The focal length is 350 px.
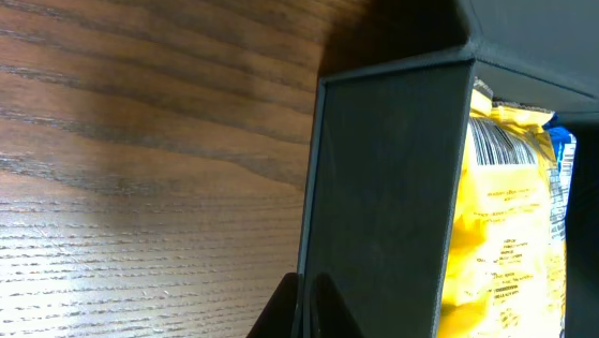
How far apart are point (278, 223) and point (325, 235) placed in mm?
24

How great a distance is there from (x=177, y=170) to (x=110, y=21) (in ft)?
0.19

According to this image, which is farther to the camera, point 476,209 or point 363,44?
point 363,44

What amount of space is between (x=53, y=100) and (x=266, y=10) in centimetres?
8.8

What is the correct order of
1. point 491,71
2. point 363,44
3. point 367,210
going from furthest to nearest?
point 363,44 → point 367,210 → point 491,71

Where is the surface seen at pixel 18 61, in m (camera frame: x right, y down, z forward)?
(-0.092, -0.035, 0.114)

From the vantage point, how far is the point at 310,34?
6.29 inches

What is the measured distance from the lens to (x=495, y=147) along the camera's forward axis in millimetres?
115

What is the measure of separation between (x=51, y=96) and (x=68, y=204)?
0.126 feet

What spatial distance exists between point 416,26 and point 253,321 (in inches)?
6.88

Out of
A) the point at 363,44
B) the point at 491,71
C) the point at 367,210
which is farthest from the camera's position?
the point at 363,44

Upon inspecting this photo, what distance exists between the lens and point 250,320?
6.56 inches

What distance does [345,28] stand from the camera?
168 millimetres

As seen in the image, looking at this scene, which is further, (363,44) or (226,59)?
(363,44)

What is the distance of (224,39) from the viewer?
0.467 feet

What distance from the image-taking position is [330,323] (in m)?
0.07

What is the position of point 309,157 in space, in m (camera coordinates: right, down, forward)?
(0.005, -0.006, 0.168)

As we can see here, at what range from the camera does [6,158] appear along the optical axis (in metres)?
0.12

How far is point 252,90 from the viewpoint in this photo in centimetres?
15.1

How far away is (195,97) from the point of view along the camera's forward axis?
0.461 feet

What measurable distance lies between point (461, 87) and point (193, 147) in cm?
10.1

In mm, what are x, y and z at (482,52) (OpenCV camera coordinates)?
(51, -32, 95)

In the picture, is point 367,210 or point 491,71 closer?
point 491,71
